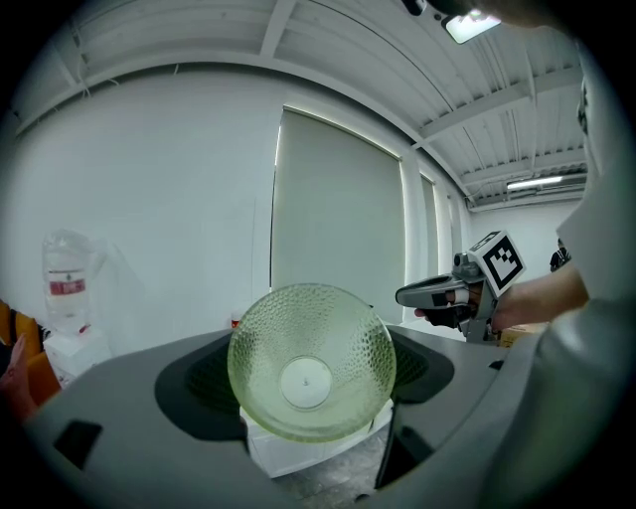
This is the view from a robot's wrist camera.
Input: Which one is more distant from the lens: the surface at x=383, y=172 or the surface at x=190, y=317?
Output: the surface at x=383, y=172
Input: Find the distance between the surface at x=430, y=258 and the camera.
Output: about 1.91 metres
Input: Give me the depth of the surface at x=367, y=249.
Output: about 1.34 metres
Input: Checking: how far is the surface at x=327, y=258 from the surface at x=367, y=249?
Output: about 0.44 metres
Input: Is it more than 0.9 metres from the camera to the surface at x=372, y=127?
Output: yes
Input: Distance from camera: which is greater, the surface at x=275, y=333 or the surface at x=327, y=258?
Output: the surface at x=327, y=258
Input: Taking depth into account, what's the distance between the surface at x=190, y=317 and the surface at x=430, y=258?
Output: about 2.69 metres
